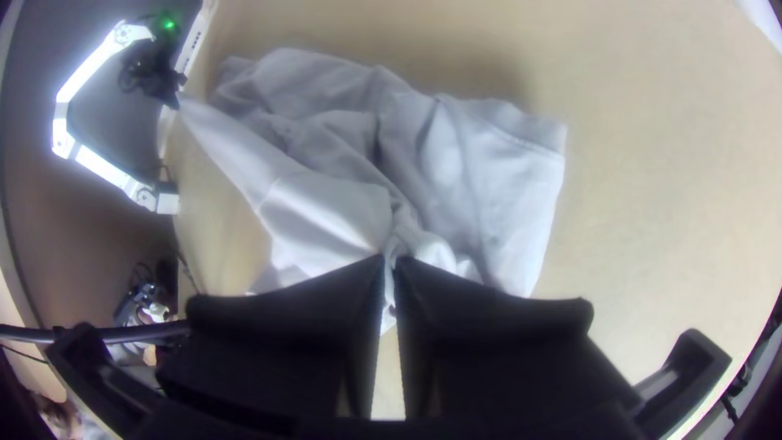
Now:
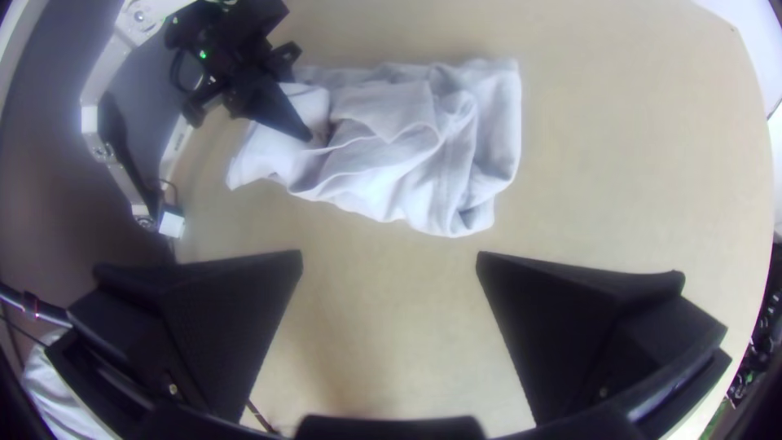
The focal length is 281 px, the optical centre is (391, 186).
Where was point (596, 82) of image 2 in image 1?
[614, 135]
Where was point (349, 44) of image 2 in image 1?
[314, 18]
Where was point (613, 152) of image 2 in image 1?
[602, 246]
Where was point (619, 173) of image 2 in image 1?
[599, 273]
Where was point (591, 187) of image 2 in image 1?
[559, 283]
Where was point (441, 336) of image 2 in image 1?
[386, 372]
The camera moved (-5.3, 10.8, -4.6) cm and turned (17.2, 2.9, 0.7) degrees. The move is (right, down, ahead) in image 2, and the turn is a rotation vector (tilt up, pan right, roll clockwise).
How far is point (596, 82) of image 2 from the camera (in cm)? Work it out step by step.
Match in image 1: (614, 135)
Lens distortion: too large to triangulate
Depth: about 20.1 cm
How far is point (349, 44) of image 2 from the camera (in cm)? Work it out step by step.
Match in image 1: (314, 18)
Lens distortion: too large to triangulate
Depth: about 40.4 cm
